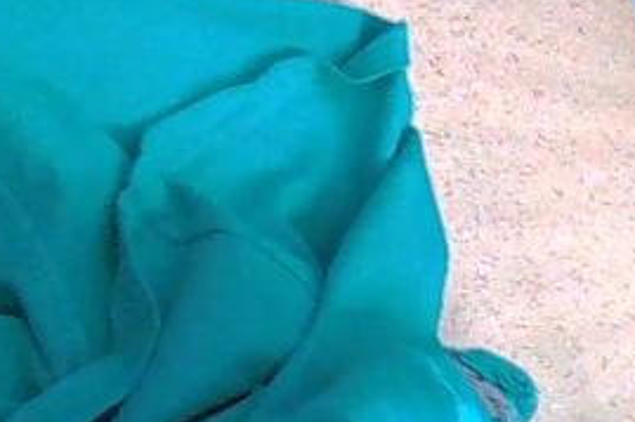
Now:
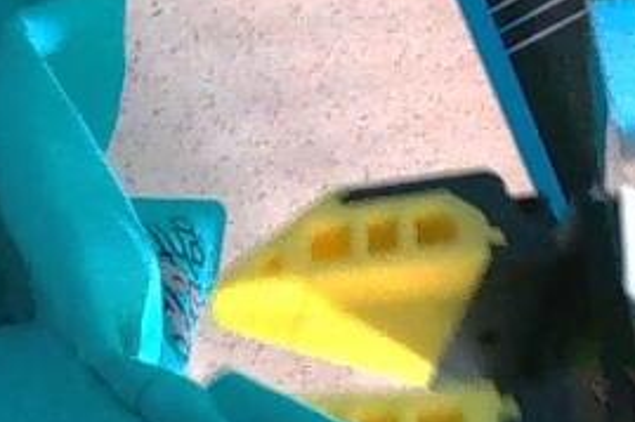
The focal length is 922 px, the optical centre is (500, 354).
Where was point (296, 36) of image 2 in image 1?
[557, 220]
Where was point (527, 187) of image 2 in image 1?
out of view
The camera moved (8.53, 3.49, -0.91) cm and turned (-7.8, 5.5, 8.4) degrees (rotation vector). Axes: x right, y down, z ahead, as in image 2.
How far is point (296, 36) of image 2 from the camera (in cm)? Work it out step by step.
Same point in image 1: (557, 220)
Lens distortion: small
With the camera's turn undone = (557, 220) rotated by (7.8, -5.5, -8.4) degrees = (439, 88)
Parallax in x = 439 - 296 = 143 px
Pixels from centre = 439 - 500 = -61 px
Depth = (focal length * move right - pixels from centre * move ahead) / parallax = (922 * 8.53 - (-61) * (-0.91)) / 143 = (7864.66 - 55.51) / 143 = 7809.15 / 143 = 54.6 cm
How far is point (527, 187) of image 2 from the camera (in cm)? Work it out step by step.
Same point in image 1: out of view, so can't triangulate
Depth ~ 72.9 cm
